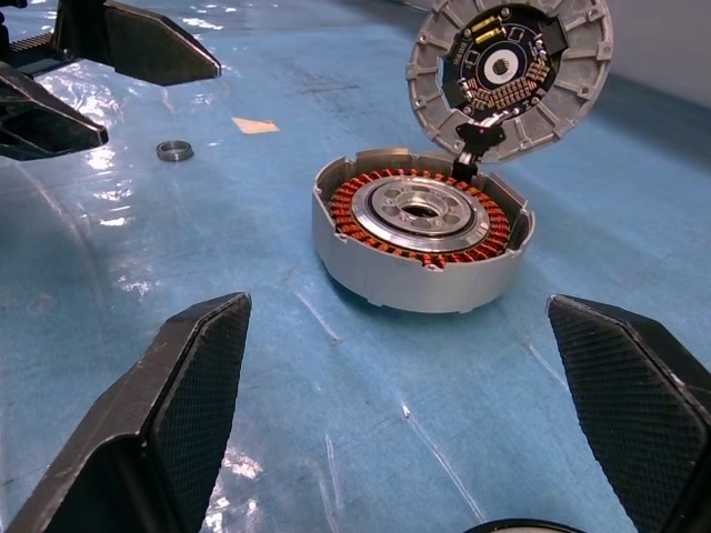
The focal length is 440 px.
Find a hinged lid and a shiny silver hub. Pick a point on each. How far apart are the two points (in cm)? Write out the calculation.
Hinged lid: at (527, 61), depth ≈ 20.9 cm
Shiny silver hub: at (416, 213), depth ≈ 20.2 cm
Offset across the image ≈ 9.3 cm
Depth offset = 20.9 − 20.2 = 0.7 cm
Distance = √(offset across the image² + depth offset²) = √(9.3² + 0.7²) = 9.3 cm
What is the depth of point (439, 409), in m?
0.153
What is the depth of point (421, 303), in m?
0.172
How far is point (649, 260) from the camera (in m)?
0.237
